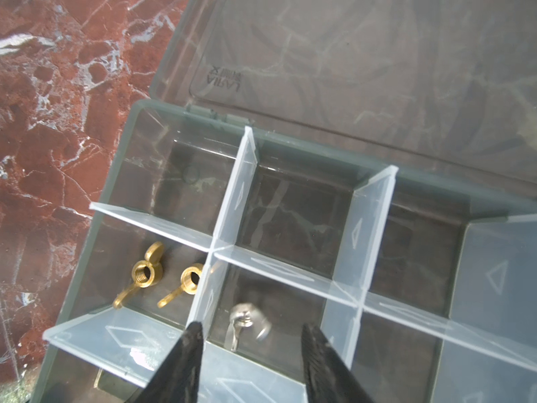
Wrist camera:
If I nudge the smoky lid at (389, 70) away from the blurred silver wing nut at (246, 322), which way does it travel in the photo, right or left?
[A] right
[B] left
[A] right

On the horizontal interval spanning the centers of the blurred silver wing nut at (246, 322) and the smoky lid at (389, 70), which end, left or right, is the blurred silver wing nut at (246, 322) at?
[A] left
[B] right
[A] left

